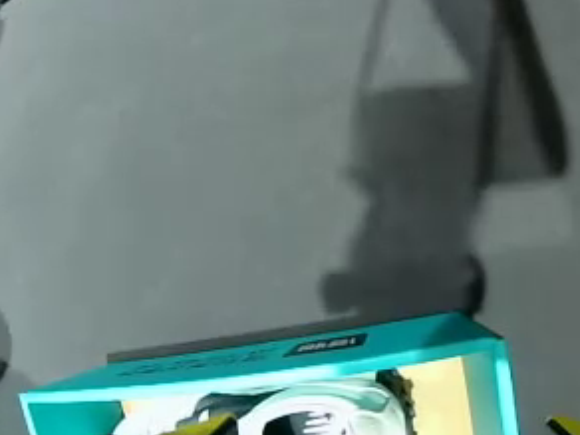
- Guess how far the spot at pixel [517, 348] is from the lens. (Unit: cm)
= 31.6
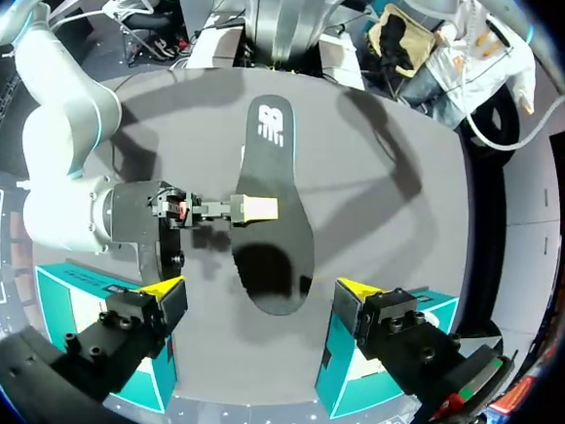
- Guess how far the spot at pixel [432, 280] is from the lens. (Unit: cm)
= 53.3
